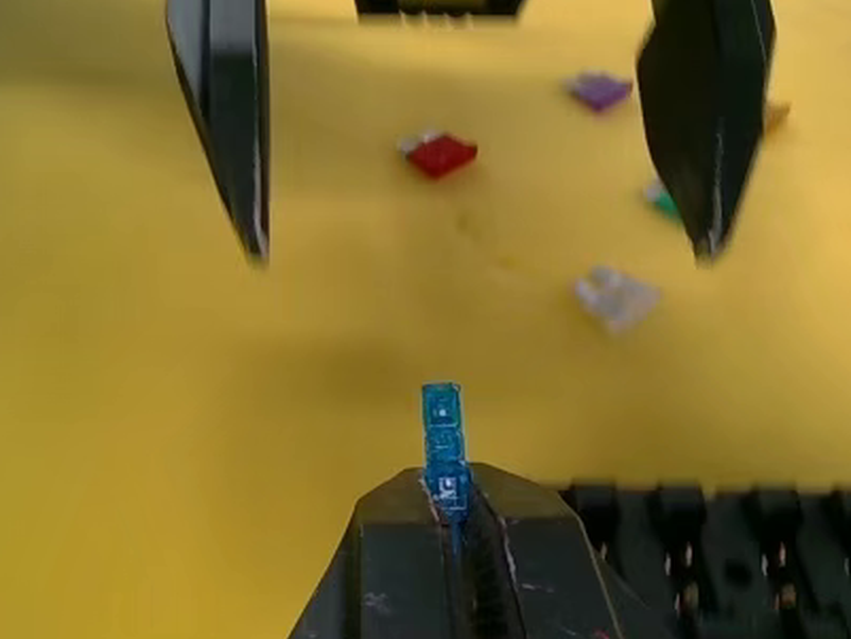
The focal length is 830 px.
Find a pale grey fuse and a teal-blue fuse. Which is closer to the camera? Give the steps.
Pale grey fuse: at (614, 296), depth ≈ 20.6 cm
Teal-blue fuse: at (440, 436), depth ≈ 10.2 cm
Comparison: 10.2 < 20.6
Answer: teal-blue fuse
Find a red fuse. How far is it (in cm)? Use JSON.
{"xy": [436, 153], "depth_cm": 23.5}
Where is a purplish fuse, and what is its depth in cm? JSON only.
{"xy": [601, 92], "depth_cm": 25.9}
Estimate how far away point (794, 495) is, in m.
0.15
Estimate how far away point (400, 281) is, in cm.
20.4
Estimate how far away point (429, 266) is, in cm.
20.9
